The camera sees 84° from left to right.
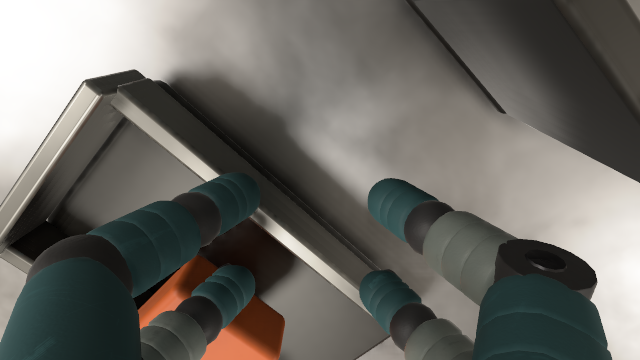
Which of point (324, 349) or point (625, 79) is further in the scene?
point (324, 349)

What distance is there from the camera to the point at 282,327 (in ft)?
0.54

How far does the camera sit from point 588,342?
5.3 centimetres

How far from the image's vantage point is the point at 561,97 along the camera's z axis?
0.275ft

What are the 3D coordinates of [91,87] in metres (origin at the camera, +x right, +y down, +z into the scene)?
(-0.075, -0.030, 0.116)

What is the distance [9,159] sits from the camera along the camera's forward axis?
0.581 ft

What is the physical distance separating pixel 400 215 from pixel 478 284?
0.03 meters

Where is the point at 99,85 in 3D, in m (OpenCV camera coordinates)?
(-0.074, -0.032, 0.118)

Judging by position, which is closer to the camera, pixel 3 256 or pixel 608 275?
pixel 3 256

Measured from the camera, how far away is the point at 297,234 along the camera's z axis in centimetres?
14.7

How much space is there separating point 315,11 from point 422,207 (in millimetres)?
95

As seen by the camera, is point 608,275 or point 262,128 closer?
point 262,128

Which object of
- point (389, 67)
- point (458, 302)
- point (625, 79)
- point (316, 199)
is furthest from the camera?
point (458, 302)

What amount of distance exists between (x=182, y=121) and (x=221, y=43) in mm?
39

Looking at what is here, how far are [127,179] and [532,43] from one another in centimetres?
16.5

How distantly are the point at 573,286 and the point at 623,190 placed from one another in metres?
0.15

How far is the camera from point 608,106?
68mm

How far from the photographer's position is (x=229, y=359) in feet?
0.49

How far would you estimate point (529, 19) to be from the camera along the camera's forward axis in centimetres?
6.7

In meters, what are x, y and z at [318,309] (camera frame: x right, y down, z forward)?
(-0.001, 0.070, 0.193)

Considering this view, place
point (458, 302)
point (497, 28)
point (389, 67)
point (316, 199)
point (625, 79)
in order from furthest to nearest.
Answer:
point (458, 302) > point (316, 199) > point (389, 67) > point (497, 28) > point (625, 79)

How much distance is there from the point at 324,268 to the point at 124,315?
0.329 ft

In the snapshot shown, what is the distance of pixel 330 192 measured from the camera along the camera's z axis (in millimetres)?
178
